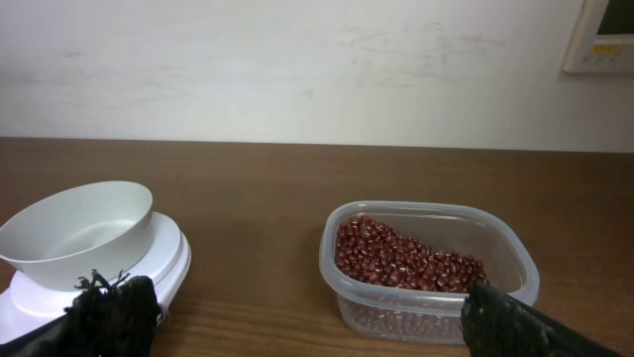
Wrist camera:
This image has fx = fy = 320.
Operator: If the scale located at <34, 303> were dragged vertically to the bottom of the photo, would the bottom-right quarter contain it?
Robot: no
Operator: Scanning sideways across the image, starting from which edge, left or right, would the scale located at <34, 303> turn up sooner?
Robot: left
